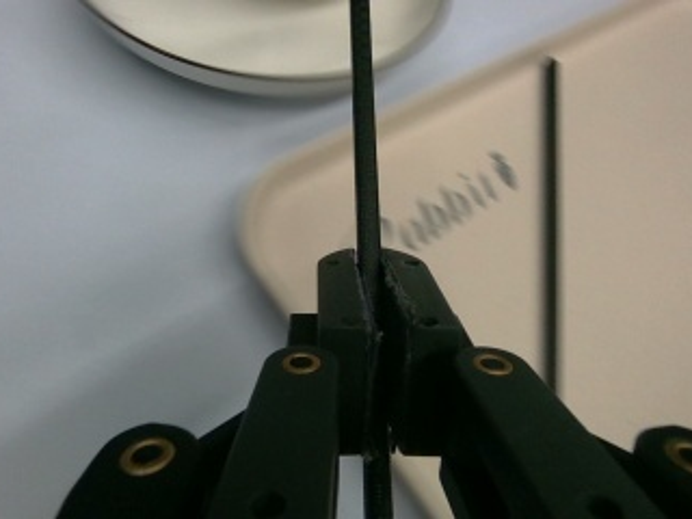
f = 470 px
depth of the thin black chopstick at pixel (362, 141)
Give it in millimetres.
It's roughly 113 millimetres from the lens.
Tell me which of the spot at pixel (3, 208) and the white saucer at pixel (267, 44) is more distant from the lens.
The white saucer at pixel (267, 44), by depth.
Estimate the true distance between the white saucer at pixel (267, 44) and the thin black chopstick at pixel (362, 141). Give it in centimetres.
I get 13.8 centimetres.
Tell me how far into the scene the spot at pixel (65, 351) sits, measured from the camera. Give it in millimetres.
The camera is 151 millimetres from the spot at pixel (65, 351).
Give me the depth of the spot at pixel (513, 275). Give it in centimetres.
Depth: 19.7 centimetres.
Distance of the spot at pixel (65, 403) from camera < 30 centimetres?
yes
